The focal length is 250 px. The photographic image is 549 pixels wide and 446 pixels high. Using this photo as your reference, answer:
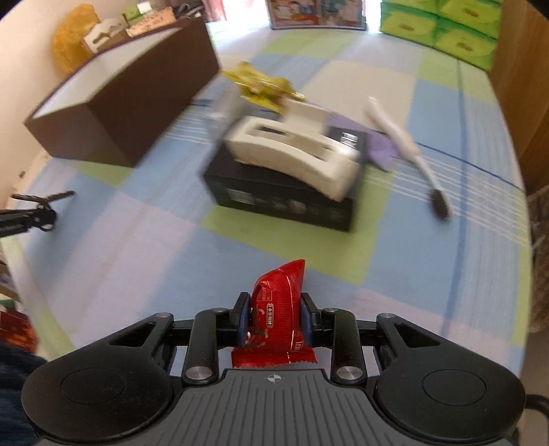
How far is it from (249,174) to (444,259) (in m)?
0.171

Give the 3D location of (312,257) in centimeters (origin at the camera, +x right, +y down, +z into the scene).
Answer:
(3.0, 1.8, 19.6)

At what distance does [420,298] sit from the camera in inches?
6.48

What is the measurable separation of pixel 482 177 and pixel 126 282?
380 mm

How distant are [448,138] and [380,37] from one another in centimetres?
34.1

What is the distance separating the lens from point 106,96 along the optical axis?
0.209m

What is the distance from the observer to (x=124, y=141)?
0.851 ft

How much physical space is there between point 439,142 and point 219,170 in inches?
9.41

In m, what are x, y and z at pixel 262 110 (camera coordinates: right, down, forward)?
(-0.011, -0.124, 0.235)

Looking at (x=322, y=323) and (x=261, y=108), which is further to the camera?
(x=261, y=108)

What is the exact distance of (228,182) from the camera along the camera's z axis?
7.77 inches

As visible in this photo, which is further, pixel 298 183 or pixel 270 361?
pixel 298 183

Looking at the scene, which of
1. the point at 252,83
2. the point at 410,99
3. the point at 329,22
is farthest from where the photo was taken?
the point at 329,22

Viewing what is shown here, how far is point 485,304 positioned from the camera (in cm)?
14.8

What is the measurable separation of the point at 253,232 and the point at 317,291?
0.073m

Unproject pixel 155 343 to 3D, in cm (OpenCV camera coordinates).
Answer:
(-3.5, 3.3, 6.7)

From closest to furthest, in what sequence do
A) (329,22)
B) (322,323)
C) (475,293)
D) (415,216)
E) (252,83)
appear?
(322,323), (475,293), (415,216), (252,83), (329,22)

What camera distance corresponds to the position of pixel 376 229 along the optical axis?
198 mm

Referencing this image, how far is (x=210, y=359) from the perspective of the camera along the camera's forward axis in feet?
0.204

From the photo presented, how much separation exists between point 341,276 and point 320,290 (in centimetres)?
1.9

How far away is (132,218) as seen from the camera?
249 mm

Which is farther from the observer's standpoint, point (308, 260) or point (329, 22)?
point (329, 22)

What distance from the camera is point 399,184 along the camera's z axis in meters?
0.215
